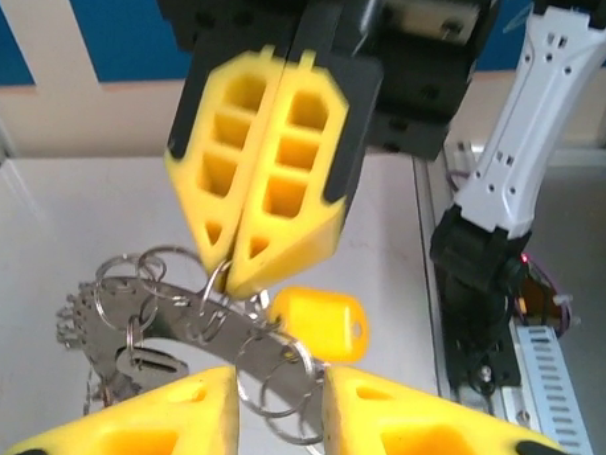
Estimate depth: point (x=293, y=124). Report lengths in mm. Answer in JSON.
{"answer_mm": 141}
Find the distance between point (x=233, y=42) and the camera. Report lengths in mm. Answer in JSON.
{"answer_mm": 140}
Which is at less depth: point (x=62, y=195) or point (x=372, y=299)? Answer in JSON.
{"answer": "point (x=372, y=299)"}
What is the direct line distance between point (x=372, y=299) and point (x=233, y=42), in mm? Answer in JSON.
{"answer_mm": 523}
whats closer to the camera point (x=451, y=191) or point (x=453, y=373)
Answer in JSON.
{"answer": "point (x=453, y=373)"}
I need the actual distance from point (x=568, y=201) to point (x=451, y=191), not the on-screen one. Report lengths in mm. Answer in JSON.
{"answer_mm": 153}
How far away from the viewer does point (x=568, y=201) sit, in mm? Answer in JSON.
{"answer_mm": 727}
Measure the straight-line distance from point (x=62, y=195) to point (x=293, y=124). Report lengths in mm. Answer in JSON.
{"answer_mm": 773}
